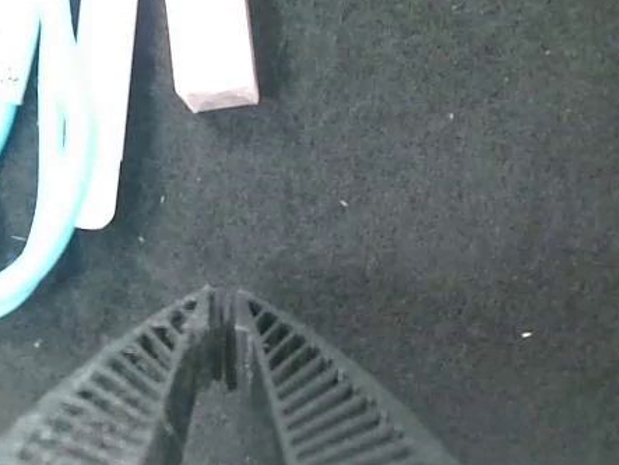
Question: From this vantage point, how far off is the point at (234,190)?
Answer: 14.7cm

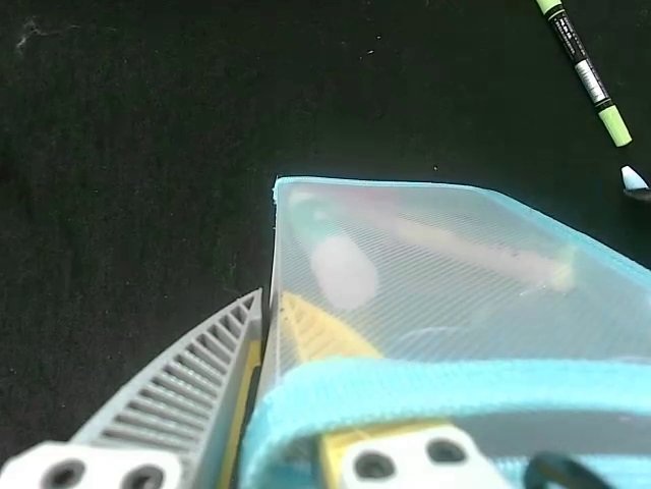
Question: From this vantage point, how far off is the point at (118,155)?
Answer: 32.6cm

